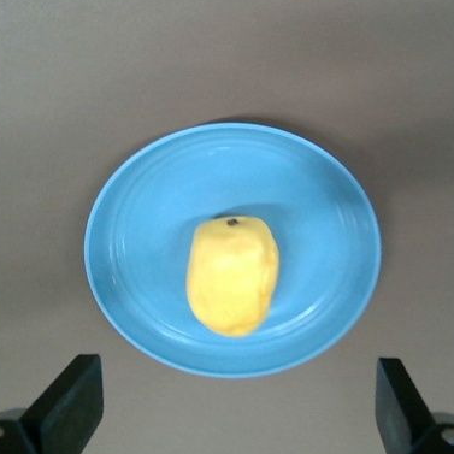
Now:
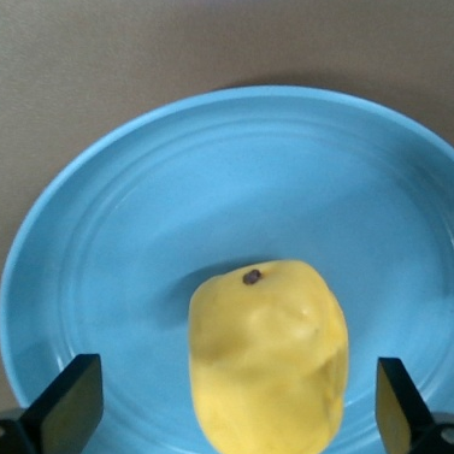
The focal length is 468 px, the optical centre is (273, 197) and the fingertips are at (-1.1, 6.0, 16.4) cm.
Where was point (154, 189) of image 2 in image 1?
[181, 168]
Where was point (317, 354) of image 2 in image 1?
[259, 268]
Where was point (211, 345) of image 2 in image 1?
[204, 254]
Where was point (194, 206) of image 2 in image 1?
[204, 179]
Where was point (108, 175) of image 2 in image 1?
[156, 157]
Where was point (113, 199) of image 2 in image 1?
[157, 170]
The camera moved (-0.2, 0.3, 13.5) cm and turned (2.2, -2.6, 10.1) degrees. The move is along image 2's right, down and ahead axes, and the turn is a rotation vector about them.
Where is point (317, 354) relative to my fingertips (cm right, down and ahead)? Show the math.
In image 1: (259, 268)
Lens distortion: small
Corrected for the turn = (259, 268) rotated by (-2.2, 2.6, -10.1) degrees = (294, 286)
Parallax in y = 286 - 354 = -68 px
Pixels from centre = 286 - 197 = 89 px
Depth = (focal length * move down - pixels from centre * move ahead) / parallax = (468 * 0.3 - 89 * 13.5) / (-68) = (140.4 - 1201.5) / (-68) = -1061.1 / (-68) = 15.6 cm
Right of the camera = (x - centre x) * depth / focal length = (317 - 273) * 15.6 / 468 = 1.5 cm
Down from the camera = (y - centre y) * depth / focal length = (354 - 197) * 15.6 / 468 = 5.2 cm
From the fingertips = (right, down, depth) - fingertips = (1.5, 5.2, 15.6) - (-1.1, 6.0, 16.4) = (2.6, -0.8, -0.8) cm
Is that point where the fingertips would close? maybe
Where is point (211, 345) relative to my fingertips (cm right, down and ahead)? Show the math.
In image 1: (204, 254)
Lens distortion: small
Corrected for the turn = (204, 254) rotated by (-2.2, 2.6, -10.1) degrees = (238, 281)
Parallax in y = 281 - 345 = -64 px
Pixels from centre = 281 - 197 = 84 px
Depth = (focal length * move down - pixels from centre * move ahead) / parallax = (468 * 0.3 - 84 * 13.5) / (-64) = (140.4 - 1134) / (-64) = -993.6 / (-64) = 15.5 cm
Right of the camera = (x - centre x) * depth / focal length = (211 - 273) * 15.5 / 468 = -2.1 cm
Down from the camera = (y - centre y) * depth / focal length = (345 - 197) * 15.5 / 468 = 4.9 cm
From the fingertips = (right, down, depth) - fingertips = (-2.1, 4.9, 15.5) - (-1.1, 6.0, 16.4) = (-1.0, -1.1, -0.9) cm
Is that point where the fingertips would close? maybe
